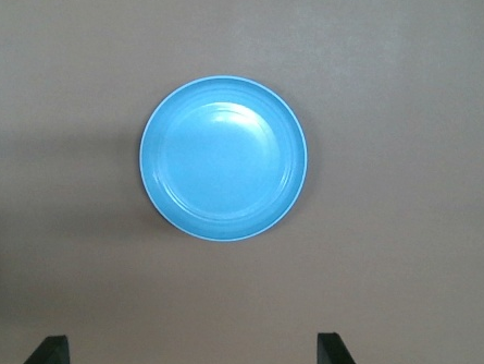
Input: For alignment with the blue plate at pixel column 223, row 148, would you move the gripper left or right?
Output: In the photo, the blue plate is found to the right of the gripper.
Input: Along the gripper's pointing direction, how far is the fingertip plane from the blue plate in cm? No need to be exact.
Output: Looking down the gripper's axis, the fingertips are behind the blue plate by 36 cm.
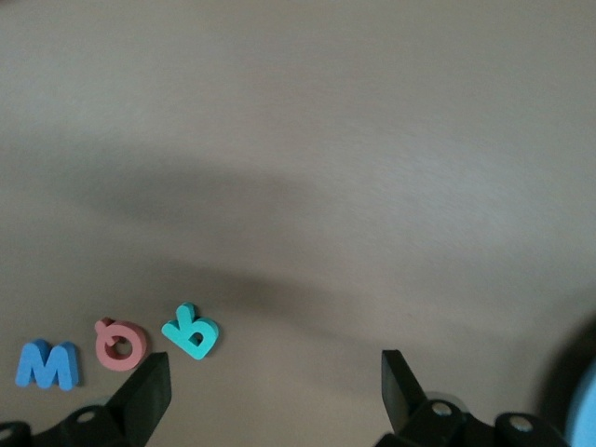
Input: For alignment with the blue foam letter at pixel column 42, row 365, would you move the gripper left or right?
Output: In the photo, the blue foam letter at pixel column 42, row 365 is found to the left of the gripper.
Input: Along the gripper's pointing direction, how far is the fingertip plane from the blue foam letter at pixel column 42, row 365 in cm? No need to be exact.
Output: Looking down the gripper's axis, the fingertips are behind the blue foam letter at pixel column 42, row 365 by 8 cm.
